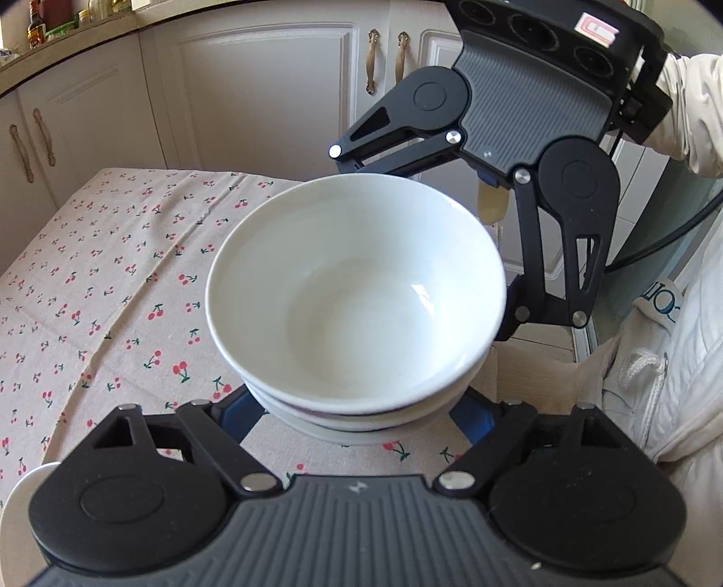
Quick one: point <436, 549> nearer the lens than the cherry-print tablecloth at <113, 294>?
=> yes
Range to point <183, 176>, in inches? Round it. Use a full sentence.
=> From where the picture was taken, point <183, 176> is about 15 in away.
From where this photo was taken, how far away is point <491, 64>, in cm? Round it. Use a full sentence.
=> Point <491, 64> lies at roughly 13 cm from the camera.
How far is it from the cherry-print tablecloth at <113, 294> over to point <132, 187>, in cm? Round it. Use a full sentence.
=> A string stretched from the cherry-print tablecloth at <113, 294> to point <132, 187> would measure 21 cm.
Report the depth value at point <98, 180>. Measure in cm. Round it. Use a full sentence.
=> The estimated depth of point <98, 180> from the camera is 38 cm.
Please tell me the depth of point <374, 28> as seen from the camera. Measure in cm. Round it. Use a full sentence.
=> Point <374, 28> lies at roughly 47 cm from the camera.
